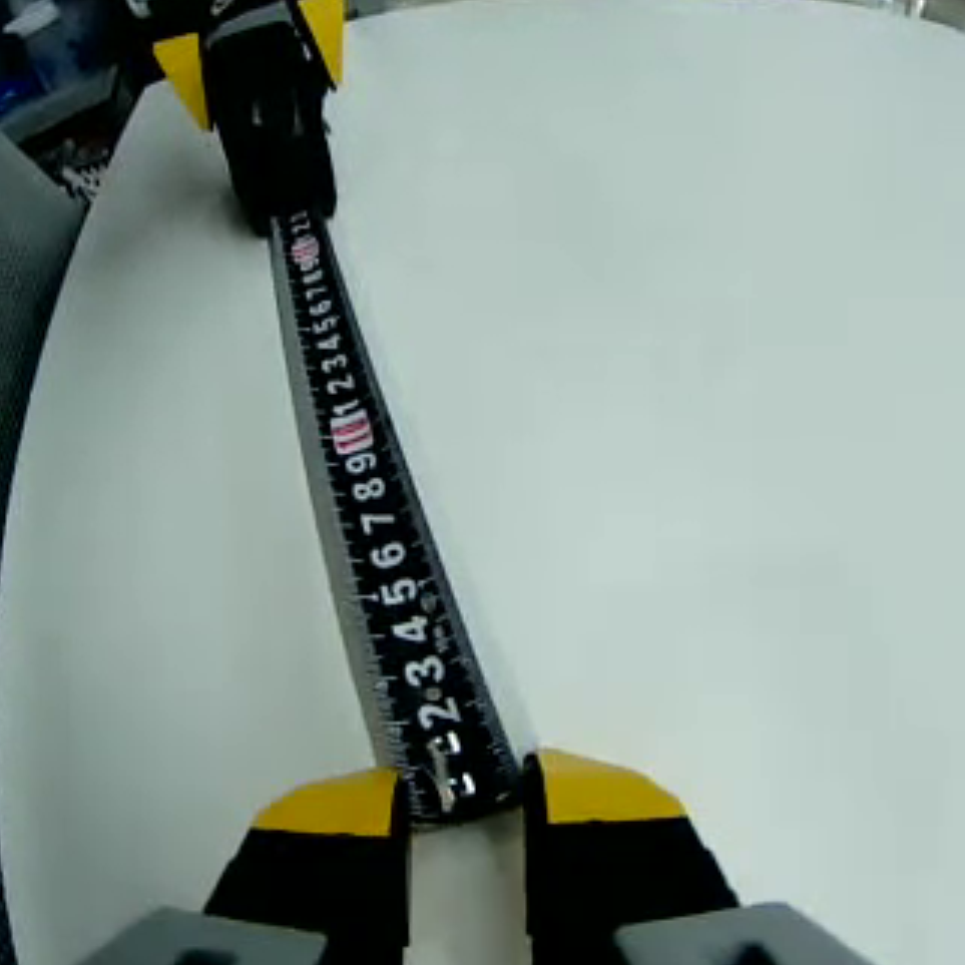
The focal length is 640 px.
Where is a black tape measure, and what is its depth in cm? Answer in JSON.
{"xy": [419, 680], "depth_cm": 12.7}
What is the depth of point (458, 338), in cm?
20.5
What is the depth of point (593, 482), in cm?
16.7
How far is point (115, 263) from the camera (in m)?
0.266
